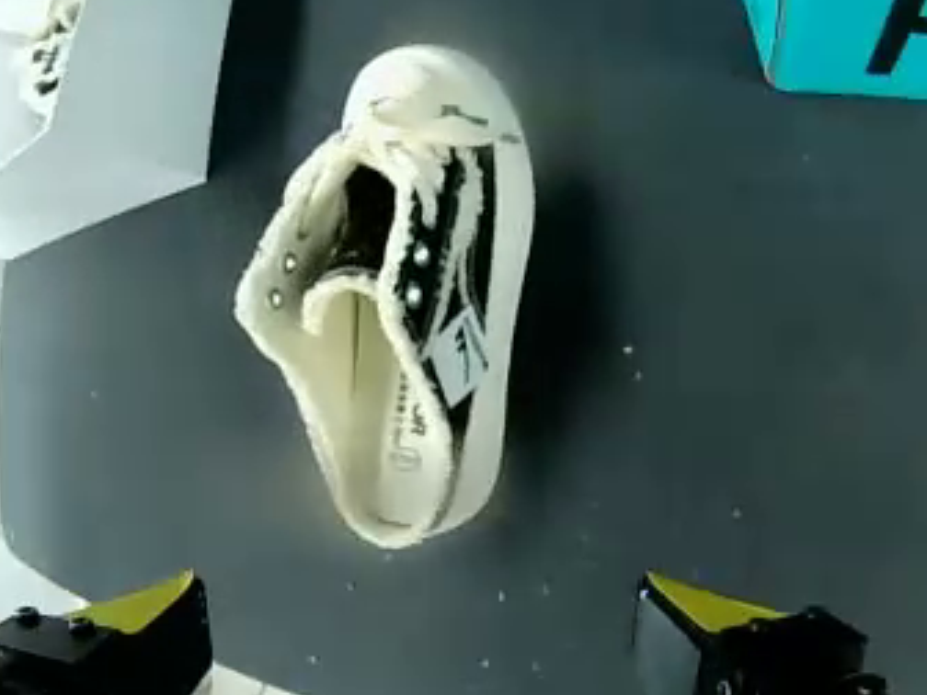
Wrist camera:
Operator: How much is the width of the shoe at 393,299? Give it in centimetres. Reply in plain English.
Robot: I'd estimate 12.8 centimetres.
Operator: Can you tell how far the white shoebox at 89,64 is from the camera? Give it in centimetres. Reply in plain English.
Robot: About 29.1 centimetres.
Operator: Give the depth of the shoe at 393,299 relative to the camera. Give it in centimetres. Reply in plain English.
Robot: Roughly 21.1 centimetres.
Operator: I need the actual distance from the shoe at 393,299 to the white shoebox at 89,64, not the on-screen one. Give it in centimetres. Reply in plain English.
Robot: Somewhere around 28.4 centimetres.
